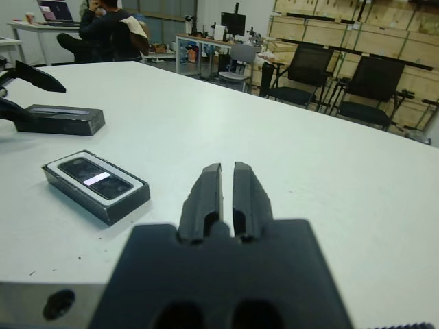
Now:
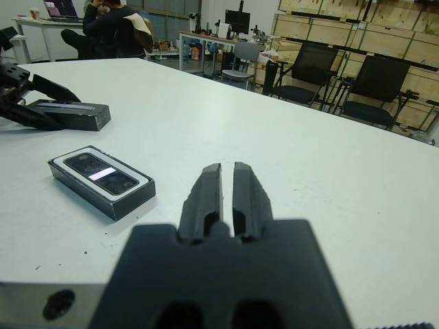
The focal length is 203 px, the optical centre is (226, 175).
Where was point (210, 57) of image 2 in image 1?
[206, 60]
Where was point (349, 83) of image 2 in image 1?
[345, 84]
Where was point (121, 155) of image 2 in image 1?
[116, 160]
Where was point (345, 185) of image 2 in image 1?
[341, 185]
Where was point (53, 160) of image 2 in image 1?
[47, 165]
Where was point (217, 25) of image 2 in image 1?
[213, 27]
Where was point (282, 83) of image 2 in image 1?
[279, 85]
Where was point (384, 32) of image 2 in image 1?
[379, 32]
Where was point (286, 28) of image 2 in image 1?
[281, 29]
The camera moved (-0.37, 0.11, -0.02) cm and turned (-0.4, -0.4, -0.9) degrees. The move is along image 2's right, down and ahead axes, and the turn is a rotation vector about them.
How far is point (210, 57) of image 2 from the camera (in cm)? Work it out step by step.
Same point in image 1: (206, 60)
Lens distortion: small
Corrected for the turn = (206, 60) rotated by (0.4, 0.4, 0.9) degrees = (209, 58)
Disparity in x = 209 − 210 = -1 px, too small to triangulate
Depth by eye ≈ 374.6 cm
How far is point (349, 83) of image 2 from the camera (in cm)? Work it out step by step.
Same point in image 1: (345, 84)
Lens distortion: small
Corrected for the turn = (345, 84) rotated by (0.4, 0.4, 0.9) degrees = (349, 84)
Disparity in y = 84 − 83 = 1 px, too small to triangulate
Depth by eye ≈ 201.8 cm
